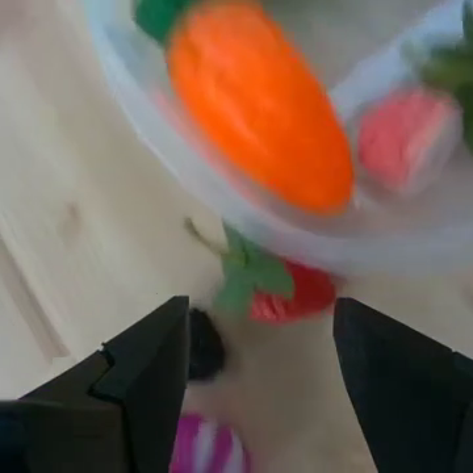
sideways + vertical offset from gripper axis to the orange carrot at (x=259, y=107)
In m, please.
You'd move 0.001 m to the left and 0.050 m up.

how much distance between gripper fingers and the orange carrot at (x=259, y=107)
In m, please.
0.056 m from the fingertips.

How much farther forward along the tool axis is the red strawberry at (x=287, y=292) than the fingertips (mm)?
Approx. 16 mm.

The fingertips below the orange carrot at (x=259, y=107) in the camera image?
Yes.

